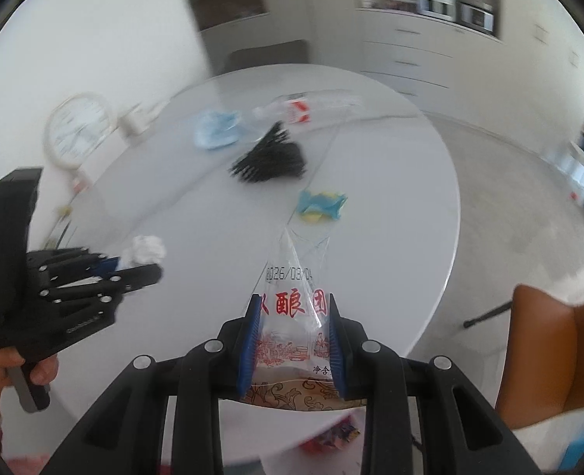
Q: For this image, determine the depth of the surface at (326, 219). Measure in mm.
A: 334 millimetres.
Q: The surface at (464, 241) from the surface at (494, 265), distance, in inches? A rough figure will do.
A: approx 9 inches
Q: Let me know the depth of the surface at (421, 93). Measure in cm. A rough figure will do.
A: The surface at (421, 93) sits about 162 centimetres away.
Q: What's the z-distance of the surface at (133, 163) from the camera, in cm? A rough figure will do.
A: Roughly 56 centimetres from the viewpoint.
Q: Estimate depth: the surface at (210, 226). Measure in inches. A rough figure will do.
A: Maybe 14 inches.
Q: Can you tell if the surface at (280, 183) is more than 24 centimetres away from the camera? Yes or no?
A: Yes
